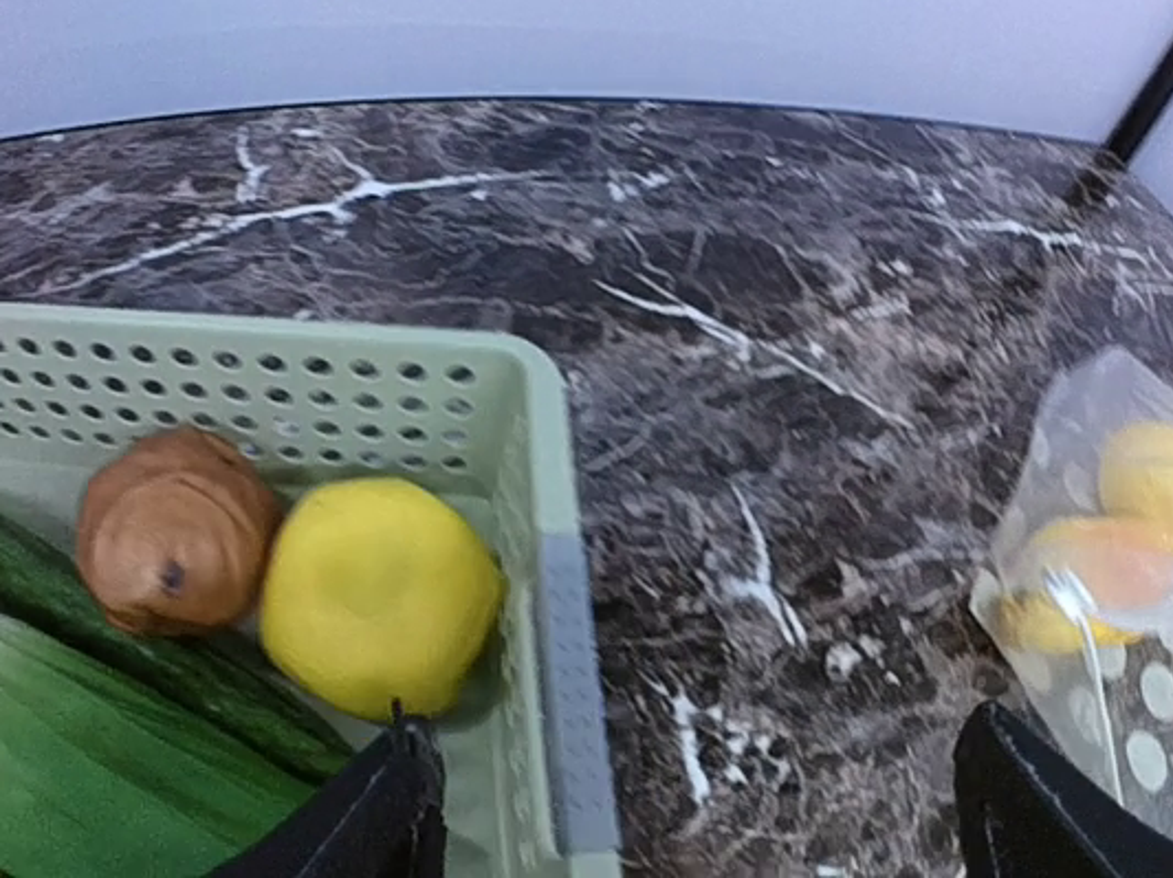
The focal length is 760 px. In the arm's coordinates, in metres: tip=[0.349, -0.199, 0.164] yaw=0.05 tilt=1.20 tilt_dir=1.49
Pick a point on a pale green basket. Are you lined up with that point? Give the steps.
Pale green basket: pixel (447, 410)
Spot straight below the gripper: (609, 817)
Error right in the image ≈ -0.053 m
Error up in the image ≈ 0.124 m
Image right, in the arm's axes = (cos(yaw), sin(yaw)) = (cos(0.05), sin(0.05)) = (0.999, 0.050)
Image up, in the arm's axes = (-sin(yaw), cos(yaw)) = (-0.050, 0.999)
Move = error right × image right + error up × image up = -0.053 × (0.999, 0.050) + 0.124 × (-0.050, 0.999) = (-0.059, 0.121) m
Goal = tip + move = (0.349, -0.199) + (-0.059, 0.121) = (0.290, -0.078) m
Length of the move = √((-0.059)² + 0.121²) = 0.135 m
Lined up (within 0.02 m)? 0.135 ≥ 0.02, so no
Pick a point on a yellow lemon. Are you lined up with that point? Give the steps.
Yellow lemon: pixel (384, 590)
Spot straight below the gripper: (609, 817)
Error right in the image ≈ -0.059 m
Error up in the image ≈ 0.057 m
Image right, in the arm's axes = (cos(yaw), sin(yaw)) = (cos(0.05), sin(0.05)) = (0.999, 0.050)
Image up, in the arm's axes = (-sin(yaw), cos(yaw)) = (-0.050, 0.999)
Move = error right × image right + error up × image up = -0.059 × (0.999, 0.050) + 0.057 × (-0.050, 0.999) = (-0.062, 0.054) m
Goal = tip + move = (0.349, -0.199) + (-0.062, 0.054) = (0.287, -0.145) m
Length of the move = √((-0.062)² + 0.054²) = 0.082 m
Lined up (within 0.02 m)? 0.082 ≥ 0.02, so no
